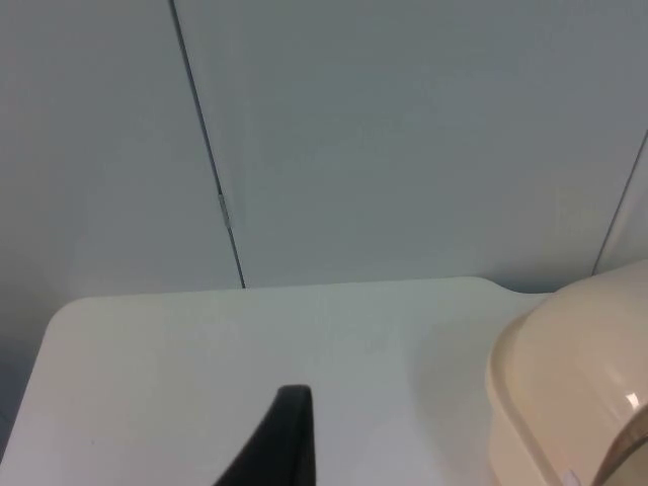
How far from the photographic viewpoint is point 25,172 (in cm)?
57.8

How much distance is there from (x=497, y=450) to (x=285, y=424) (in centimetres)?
45.8

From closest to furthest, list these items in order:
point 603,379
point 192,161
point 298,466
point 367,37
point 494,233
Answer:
point 298,466
point 603,379
point 367,37
point 192,161
point 494,233

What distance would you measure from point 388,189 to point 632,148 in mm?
227

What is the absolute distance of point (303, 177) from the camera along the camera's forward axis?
0.59 m

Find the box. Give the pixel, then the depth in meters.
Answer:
(573, 390), 0.390 meters

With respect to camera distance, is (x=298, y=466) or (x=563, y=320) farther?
(x=563, y=320)

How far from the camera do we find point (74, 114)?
0.53m

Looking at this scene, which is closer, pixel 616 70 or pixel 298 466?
pixel 298 466

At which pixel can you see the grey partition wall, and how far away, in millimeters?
[405,131], 556 millimeters

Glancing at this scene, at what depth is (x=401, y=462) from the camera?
560 millimetres

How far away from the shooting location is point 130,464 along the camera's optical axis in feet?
1.88

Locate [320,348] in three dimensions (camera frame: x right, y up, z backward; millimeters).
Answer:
(-8, -99, -651)

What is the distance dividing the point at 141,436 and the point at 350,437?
198mm

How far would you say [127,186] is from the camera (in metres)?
0.59

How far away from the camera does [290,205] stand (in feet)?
2.03

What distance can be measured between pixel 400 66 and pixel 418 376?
0.30 m

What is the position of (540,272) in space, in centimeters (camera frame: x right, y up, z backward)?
(24.1, -2.1, -71.0)

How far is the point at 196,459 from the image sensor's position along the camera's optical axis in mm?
572
